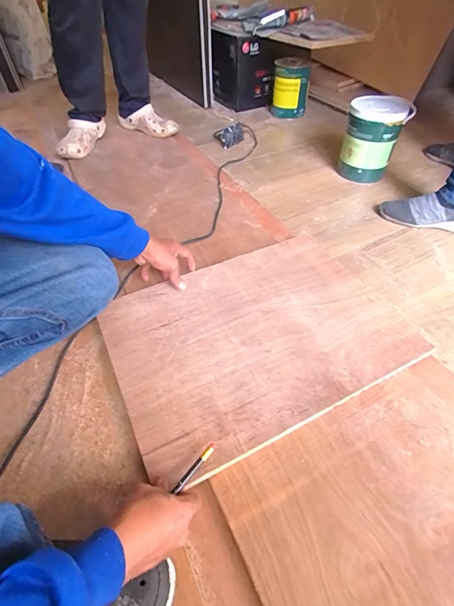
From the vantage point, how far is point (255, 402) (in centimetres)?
54.1

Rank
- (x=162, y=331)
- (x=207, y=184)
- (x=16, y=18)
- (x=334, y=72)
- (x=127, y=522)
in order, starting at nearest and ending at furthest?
(x=127, y=522)
(x=162, y=331)
(x=207, y=184)
(x=334, y=72)
(x=16, y=18)

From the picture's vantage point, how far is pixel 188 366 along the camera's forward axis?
1.929ft

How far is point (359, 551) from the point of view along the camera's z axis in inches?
16.51

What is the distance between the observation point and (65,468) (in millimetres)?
501

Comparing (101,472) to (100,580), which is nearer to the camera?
(100,580)

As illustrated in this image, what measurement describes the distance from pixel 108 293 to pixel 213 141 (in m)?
1.111

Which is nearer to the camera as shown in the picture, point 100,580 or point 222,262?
point 100,580

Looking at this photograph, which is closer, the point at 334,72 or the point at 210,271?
the point at 210,271

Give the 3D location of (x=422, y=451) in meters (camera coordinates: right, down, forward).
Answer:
(0.296, 0.224, 0.498)

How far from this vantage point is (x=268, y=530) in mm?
437

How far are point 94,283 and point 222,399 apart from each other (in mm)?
272

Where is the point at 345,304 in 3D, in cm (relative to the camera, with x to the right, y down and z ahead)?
(24.4, 0.2, 67.5)

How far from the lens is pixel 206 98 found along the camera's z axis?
1.609 metres

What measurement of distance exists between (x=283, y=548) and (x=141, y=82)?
150.5cm

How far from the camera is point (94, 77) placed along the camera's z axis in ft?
3.633

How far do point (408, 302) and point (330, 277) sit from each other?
7.47 inches

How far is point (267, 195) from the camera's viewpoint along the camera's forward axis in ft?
3.584

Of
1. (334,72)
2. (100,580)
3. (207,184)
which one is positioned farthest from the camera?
(334,72)

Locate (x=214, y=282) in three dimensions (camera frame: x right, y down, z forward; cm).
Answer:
(-2.7, -4.4, 72.9)

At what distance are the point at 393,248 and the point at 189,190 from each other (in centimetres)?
62.7

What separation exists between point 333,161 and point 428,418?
3.310 ft

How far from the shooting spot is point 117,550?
306 mm
